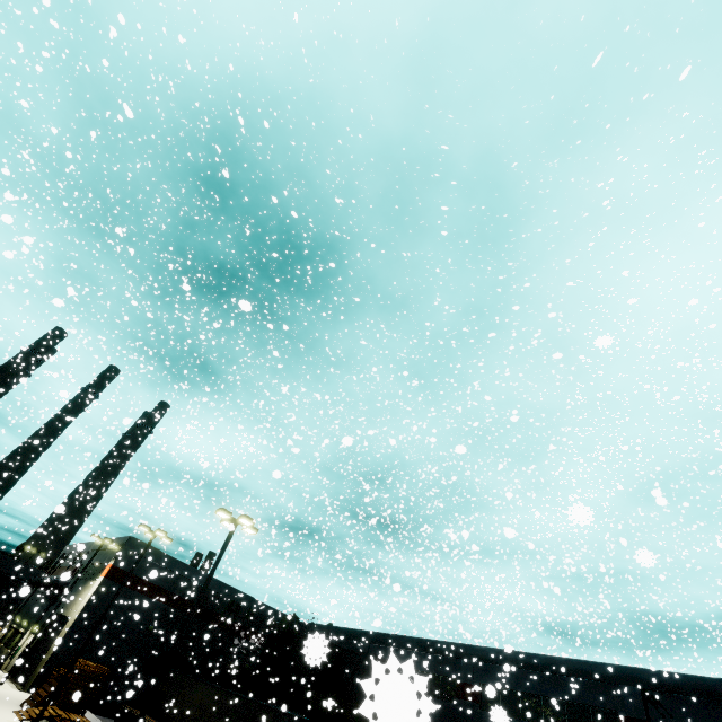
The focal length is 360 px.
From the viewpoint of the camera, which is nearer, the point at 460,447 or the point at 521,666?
the point at 460,447

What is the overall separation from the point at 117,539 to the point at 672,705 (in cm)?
4358

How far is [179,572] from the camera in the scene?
3484 cm

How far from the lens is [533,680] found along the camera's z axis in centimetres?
2548

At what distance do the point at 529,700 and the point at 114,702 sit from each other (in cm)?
3176

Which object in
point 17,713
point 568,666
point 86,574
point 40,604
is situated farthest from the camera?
point 40,604

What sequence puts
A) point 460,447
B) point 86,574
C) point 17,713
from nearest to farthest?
point 460,447
point 17,713
point 86,574

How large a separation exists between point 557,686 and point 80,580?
136 feet

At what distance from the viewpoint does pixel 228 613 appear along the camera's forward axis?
37.0 meters

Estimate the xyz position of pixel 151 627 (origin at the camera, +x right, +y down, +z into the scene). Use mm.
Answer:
(-18496, 23581, 31906)

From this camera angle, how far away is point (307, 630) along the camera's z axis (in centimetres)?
4066

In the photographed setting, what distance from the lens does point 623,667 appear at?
22.9 meters

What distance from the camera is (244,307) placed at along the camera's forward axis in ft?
11.1

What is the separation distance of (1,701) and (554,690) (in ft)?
113

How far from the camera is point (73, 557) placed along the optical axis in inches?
1620

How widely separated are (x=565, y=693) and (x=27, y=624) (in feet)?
159

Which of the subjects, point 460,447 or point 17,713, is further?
point 17,713

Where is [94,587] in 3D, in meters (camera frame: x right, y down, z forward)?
(-22.46, 19.04, 30.39)

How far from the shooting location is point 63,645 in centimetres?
2761

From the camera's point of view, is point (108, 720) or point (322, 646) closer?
point (322, 646)

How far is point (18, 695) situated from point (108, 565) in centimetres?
877

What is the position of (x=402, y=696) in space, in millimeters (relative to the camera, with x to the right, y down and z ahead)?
(105, 860, 925)

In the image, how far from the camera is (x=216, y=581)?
3691cm
